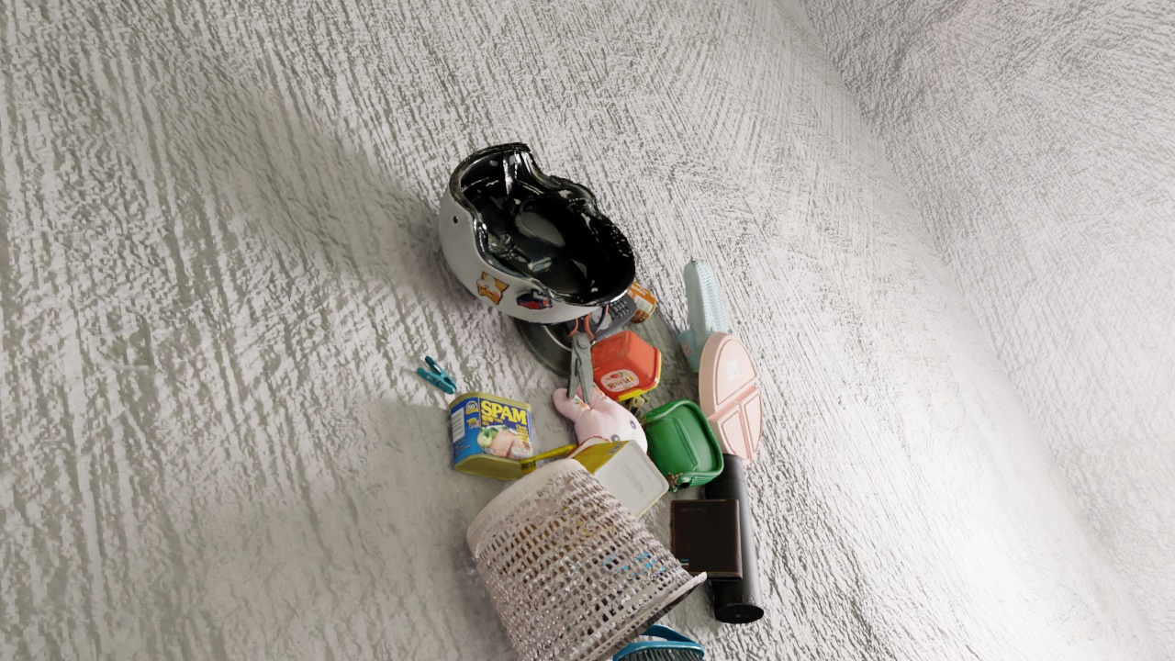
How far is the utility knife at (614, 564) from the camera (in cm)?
107.3
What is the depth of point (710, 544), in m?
1.165
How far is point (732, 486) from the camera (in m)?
1.196
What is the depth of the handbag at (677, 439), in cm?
123.8
